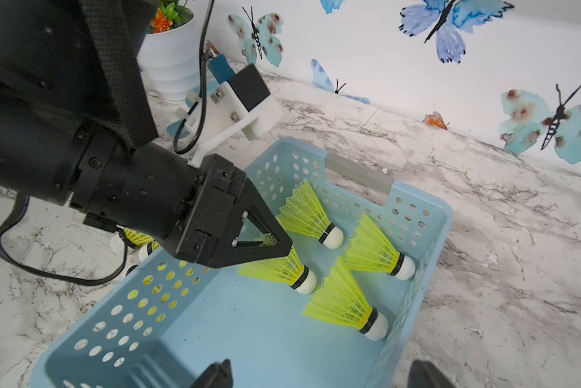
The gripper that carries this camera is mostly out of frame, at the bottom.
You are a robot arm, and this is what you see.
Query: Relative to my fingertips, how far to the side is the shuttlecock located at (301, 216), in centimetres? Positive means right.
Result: -1.5
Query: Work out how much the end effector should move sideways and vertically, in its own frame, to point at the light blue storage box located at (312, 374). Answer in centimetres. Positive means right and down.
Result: (-0.2, 13.8)
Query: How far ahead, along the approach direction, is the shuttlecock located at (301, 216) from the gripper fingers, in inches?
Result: 8.5
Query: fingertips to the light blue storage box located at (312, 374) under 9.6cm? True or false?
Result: False
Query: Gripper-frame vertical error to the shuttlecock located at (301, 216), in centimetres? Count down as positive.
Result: 4.0
